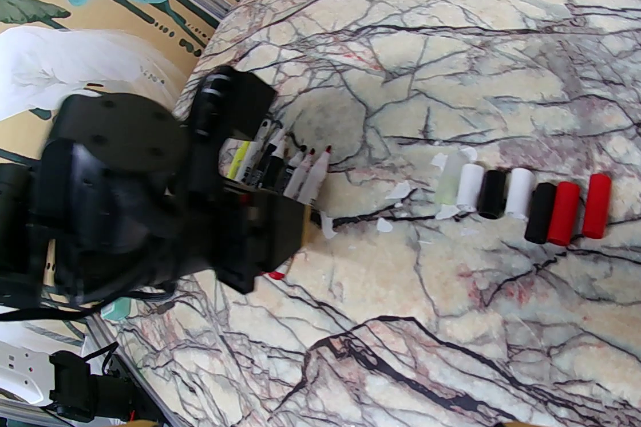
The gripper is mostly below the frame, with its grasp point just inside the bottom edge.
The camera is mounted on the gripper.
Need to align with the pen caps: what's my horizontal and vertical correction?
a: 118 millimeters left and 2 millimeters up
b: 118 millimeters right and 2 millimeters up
b
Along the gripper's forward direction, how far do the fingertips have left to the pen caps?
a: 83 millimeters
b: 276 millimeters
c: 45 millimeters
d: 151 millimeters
d
